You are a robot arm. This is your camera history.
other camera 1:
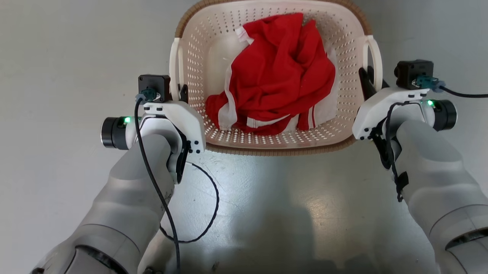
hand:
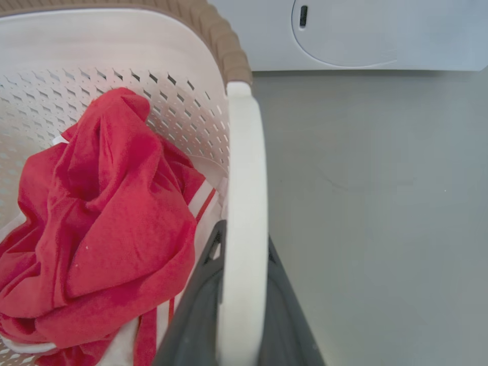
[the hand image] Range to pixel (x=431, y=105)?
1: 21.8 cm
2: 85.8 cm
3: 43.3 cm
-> 1
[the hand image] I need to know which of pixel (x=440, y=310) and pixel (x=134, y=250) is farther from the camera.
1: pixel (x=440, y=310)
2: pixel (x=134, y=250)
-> 1
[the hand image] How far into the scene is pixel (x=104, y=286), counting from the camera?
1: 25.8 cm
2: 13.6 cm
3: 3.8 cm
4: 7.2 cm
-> 2
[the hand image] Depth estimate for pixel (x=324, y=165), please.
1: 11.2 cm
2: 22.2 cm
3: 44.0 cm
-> 2
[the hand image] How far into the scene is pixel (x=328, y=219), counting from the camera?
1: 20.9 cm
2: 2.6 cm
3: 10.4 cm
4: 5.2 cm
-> 1
